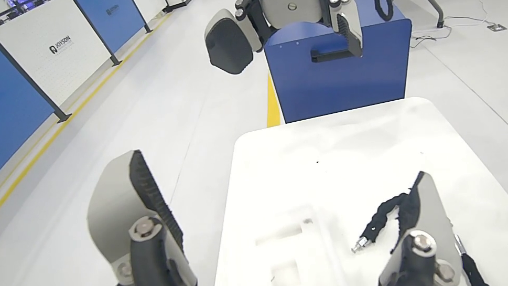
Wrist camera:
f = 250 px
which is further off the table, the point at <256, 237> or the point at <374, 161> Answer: It's the point at <256, 237>.
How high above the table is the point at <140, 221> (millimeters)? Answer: Its height is 408 mm.
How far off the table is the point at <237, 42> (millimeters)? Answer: Its height is 394 mm.
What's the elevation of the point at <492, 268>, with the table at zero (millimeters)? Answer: Its height is 0 mm.
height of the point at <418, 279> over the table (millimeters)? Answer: Its height is 386 mm.
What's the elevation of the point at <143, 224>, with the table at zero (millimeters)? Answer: Its height is 408 mm.
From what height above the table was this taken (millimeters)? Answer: The camera is at 469 mm.
